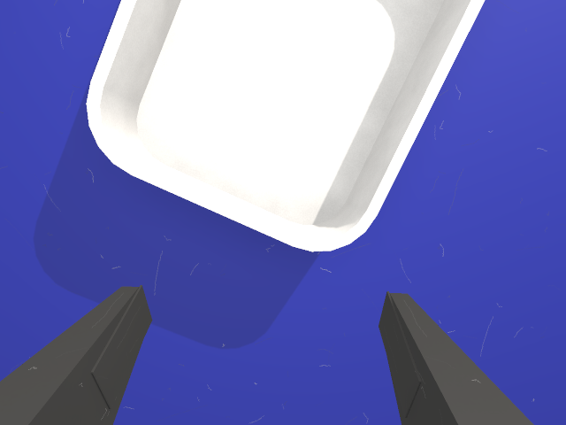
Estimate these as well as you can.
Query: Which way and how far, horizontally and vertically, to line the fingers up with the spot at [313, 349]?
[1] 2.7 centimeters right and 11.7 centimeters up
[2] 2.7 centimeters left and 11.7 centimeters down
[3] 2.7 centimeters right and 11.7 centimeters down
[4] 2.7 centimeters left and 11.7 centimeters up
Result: [3] 2.7 centimeters right and 11.7 centimeters down
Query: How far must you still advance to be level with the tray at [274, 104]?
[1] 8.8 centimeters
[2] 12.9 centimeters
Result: [2] 12.9 centimeters
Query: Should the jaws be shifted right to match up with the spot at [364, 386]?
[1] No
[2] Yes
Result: [2] Yes
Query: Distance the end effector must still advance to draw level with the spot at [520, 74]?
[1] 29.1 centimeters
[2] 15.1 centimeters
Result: [2] 15.1 centimeters
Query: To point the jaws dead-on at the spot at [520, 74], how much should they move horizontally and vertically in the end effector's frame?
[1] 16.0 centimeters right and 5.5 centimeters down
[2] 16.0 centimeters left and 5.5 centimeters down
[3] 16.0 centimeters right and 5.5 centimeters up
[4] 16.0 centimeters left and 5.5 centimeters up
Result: [3] 16.0 centimeters right and 5.5 centimeters up
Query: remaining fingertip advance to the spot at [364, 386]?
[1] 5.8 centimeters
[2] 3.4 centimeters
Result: [1] 5.8 centimeters
